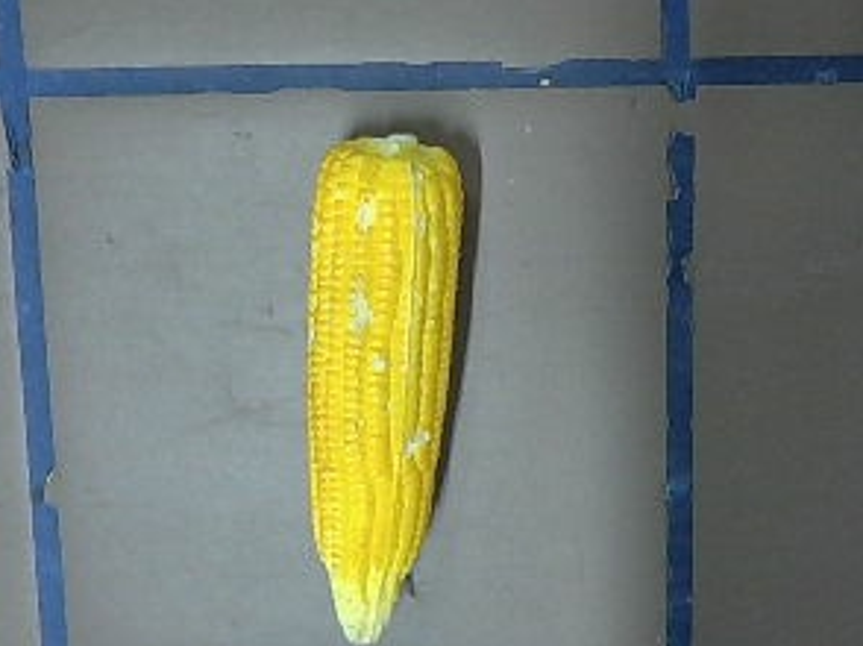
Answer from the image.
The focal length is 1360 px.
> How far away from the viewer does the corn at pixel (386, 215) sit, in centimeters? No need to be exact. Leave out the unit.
45
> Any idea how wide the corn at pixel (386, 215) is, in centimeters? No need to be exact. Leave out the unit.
5
